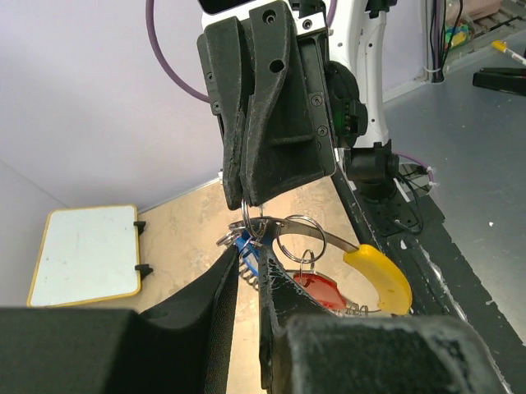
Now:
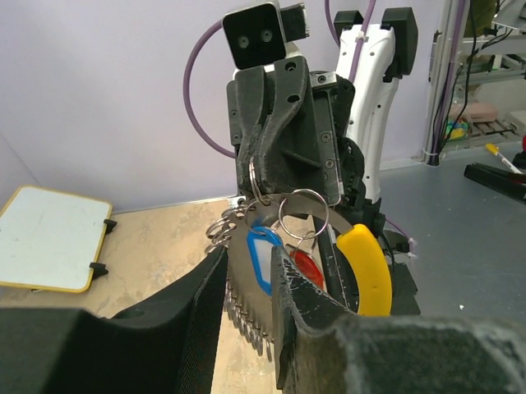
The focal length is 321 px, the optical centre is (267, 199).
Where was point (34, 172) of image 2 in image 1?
[56, 196]
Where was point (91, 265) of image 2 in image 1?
[136, 267]
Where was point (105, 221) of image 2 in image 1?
[134, 223]
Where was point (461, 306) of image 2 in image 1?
[491, 223]
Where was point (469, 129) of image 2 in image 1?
[471, 30]
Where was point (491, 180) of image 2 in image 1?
[503, 82]
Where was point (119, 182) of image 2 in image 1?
[135, 183]
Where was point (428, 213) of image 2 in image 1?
[442, 135]
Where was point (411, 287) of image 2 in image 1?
[438, 216]
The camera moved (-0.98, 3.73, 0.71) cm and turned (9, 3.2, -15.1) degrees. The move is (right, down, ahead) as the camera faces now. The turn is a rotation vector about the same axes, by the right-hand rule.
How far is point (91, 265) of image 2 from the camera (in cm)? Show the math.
In image 1: (136, 267)
Lens distortion: small
With the camera's turn undone = (136, 267) rotated by (-9, -3.2, 15.1) degrees = (88, 282)
Shift in y = 282 - 265 = 17 px
Pixels from centre = 282 - 199 = 83 px
Depth = (focal length * move down - pixels from centre * move ahead) / shift = (321 * 3.73 - 83 * 0.71) / 17 = (1197.33 - 58.93) / 17 = 1138.4 / 17 = 67.0 cm
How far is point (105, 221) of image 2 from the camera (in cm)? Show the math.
In image 1: (134, 223)
Lens distortion: small
With the camera's turn undone = (134, 223) rotated by (-9, -3.2, 15.1) degrees = (102, 236)
Shift in y = 236 - 221 = 15 px
Pixels from centre = 236 - 199 = 37 px
Depth = (focal length * move down - pixels from centre * move ahead) / shift = (321 * 3.73 - 37 * 0.71) / 15 = (1197.33 - 26.27) / 15 = 1171.06 / 15 = 78.1 cm
